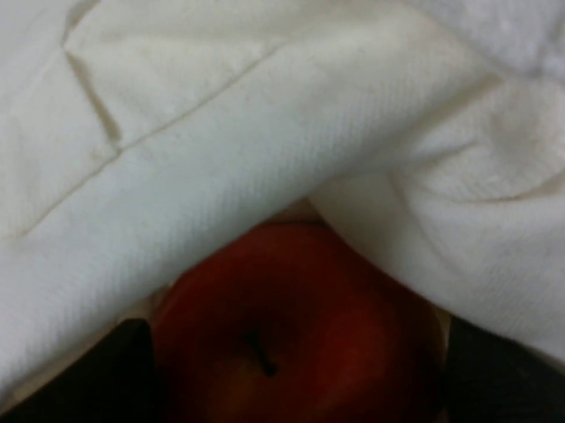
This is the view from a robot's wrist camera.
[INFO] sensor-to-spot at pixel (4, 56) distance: 9.3 inches.
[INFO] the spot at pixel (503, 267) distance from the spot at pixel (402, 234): 0.7 inches.
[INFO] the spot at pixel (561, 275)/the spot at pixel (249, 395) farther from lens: The spot at pixel (249, 395).
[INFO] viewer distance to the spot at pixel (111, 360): 3.8 inches.
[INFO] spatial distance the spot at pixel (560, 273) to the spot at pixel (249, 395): 2.6 inches.
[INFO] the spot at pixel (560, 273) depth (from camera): 3.6 inches.
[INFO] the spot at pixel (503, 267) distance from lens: 3.7 inches.
